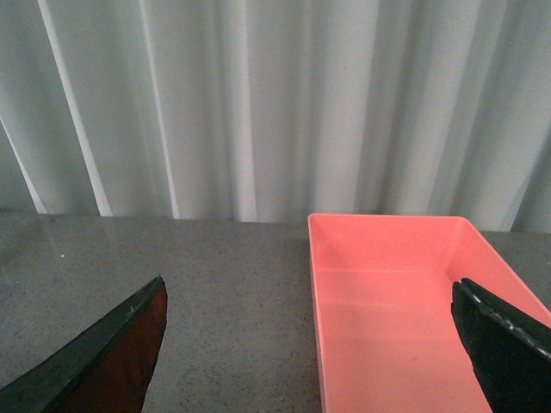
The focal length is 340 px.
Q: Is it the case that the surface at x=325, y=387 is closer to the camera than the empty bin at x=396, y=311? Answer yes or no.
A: Yes.
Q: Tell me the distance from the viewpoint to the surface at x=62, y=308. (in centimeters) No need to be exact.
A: ~49 centimeters.
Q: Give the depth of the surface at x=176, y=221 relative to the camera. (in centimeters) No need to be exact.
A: ~70 centimeters.
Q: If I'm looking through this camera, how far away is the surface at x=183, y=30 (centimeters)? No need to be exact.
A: ~55 centimeters.
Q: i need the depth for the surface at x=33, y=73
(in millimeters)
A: ~604 millimeters.
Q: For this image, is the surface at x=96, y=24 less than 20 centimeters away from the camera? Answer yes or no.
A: No.
